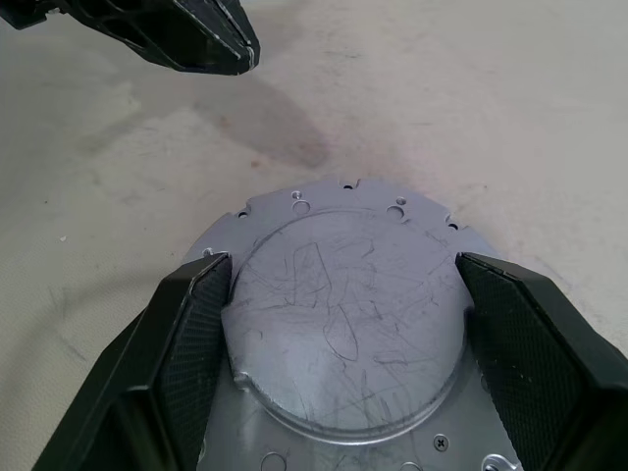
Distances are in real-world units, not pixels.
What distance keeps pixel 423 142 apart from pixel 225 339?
0.432 ft

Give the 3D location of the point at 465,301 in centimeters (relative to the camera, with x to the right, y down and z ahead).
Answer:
(3.8, 1.7, 9.4)

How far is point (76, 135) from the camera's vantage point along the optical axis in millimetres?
167

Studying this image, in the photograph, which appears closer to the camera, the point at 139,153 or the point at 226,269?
the point at 226,269

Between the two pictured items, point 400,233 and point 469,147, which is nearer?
point 400,233

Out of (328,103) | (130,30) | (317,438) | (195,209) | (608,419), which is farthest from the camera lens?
(328,103)

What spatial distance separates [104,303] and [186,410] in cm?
7.6

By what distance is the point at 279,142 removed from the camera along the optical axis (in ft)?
0.57

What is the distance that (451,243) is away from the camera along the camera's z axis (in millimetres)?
108

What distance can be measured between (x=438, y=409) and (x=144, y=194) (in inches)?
5.08

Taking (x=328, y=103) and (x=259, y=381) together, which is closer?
(x=259, y=381)

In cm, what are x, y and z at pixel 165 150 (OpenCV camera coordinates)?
(-6.3, -3.6, 16.6)

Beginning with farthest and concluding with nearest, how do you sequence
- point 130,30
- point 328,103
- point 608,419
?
point 328,103, point 130,30, point 608,419

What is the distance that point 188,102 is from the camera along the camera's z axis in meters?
0.18

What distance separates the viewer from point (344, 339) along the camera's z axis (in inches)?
3.43

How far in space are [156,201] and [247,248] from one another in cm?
6.5

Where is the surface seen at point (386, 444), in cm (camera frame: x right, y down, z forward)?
(1.6, 4.3, 7.7)

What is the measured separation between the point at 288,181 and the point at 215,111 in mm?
54

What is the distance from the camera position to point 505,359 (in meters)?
0.08

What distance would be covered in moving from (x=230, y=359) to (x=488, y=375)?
0.189 feet

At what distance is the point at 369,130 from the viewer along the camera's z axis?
0.590 feet

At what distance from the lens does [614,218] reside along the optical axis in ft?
0.51

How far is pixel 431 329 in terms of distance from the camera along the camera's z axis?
89 millimetres
